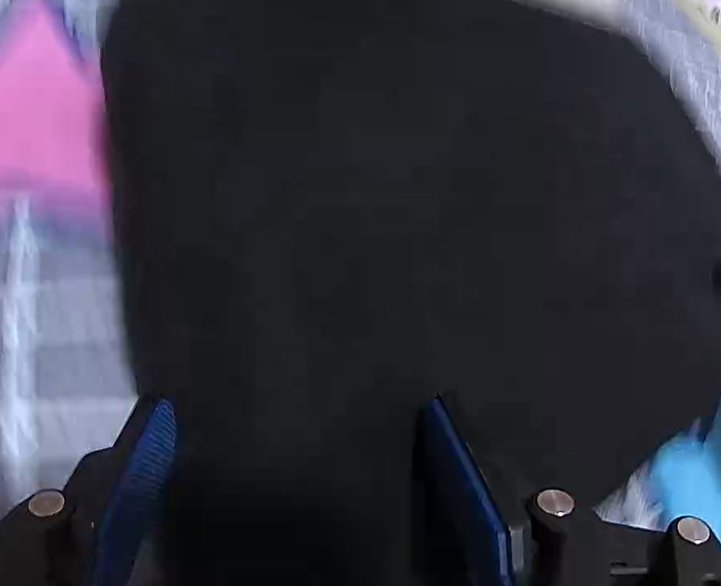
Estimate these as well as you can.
| viewer distance to the spot at [461, 343] | 6.0 in |
| depth order the spot at [415, 329] vs the spot at [185, 414] - farther | The spot at [415, 329] |
| the spot at [92, 174] to the spot at [360, 466] depth separation | 1.3 in |
| range to the spot at [422, 328] | 5.9 in |
| camera range to the spot at [375, 171] | 6.5 in |
